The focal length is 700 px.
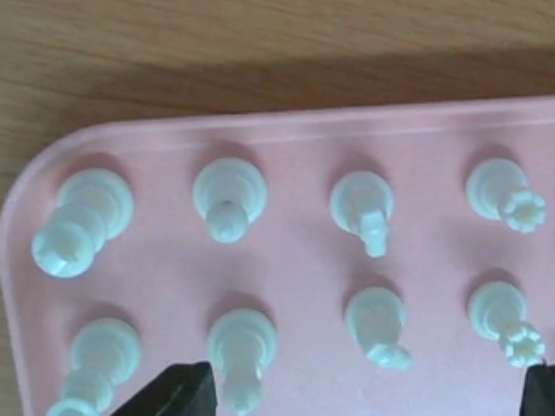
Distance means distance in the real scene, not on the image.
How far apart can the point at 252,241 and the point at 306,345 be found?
3.6 centimetres

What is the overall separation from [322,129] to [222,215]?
0.04 metres

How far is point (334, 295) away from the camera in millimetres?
206

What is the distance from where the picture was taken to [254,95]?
0.630ft

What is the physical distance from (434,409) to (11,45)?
0.527 feet

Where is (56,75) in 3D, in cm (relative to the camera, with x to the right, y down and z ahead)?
(-5.8, -3.5, 18.9)

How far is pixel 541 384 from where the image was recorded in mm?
84

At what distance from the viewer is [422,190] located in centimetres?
19.7

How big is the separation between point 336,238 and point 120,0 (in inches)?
3.42

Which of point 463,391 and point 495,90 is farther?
point 463,391

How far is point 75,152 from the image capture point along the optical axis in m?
0.19

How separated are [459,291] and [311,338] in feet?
0.15

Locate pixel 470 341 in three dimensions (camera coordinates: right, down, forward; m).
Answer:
(0.059, 0.041, 0.212)

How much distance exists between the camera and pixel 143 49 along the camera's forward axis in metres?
0.19

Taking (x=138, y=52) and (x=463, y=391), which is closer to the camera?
(x=138, y=52)

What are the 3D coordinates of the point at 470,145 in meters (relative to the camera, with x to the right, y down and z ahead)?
(0.055, -0.018, 0.194)

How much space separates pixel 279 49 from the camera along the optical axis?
188 mm

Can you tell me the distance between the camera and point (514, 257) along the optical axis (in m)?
0.20

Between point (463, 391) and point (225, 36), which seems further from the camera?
point (463, 391)

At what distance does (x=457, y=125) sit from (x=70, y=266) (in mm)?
106

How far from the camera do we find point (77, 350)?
201 millimetres
